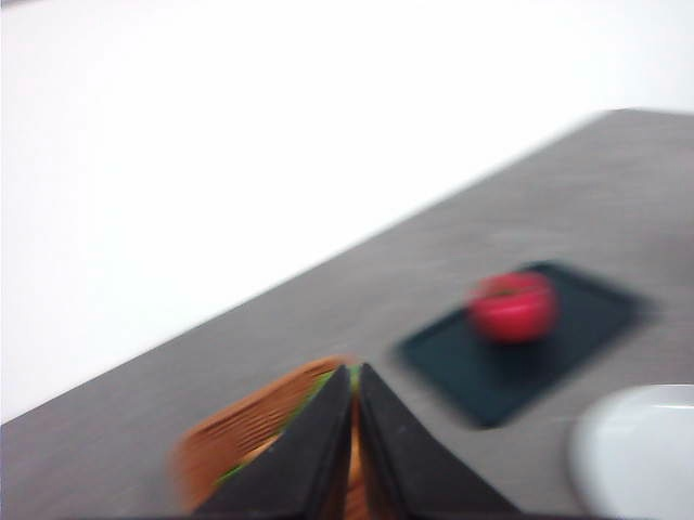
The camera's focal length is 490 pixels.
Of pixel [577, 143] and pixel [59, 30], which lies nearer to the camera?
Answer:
pixel [59, 30]
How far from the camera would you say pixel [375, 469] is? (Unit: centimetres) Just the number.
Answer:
9.3
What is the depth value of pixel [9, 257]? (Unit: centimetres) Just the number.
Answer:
61.2
